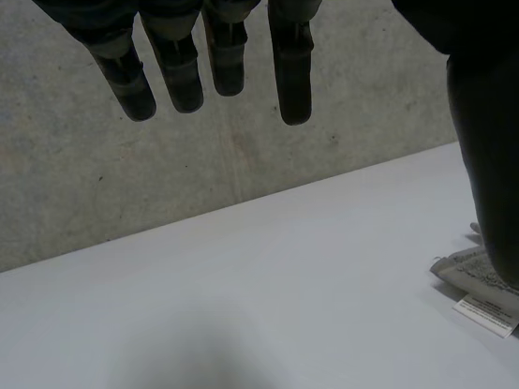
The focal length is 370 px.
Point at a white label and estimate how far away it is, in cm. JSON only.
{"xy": [488, 314], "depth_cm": 26.9}
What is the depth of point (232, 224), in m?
0.571
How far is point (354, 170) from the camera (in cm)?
77.7
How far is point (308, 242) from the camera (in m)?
0.456
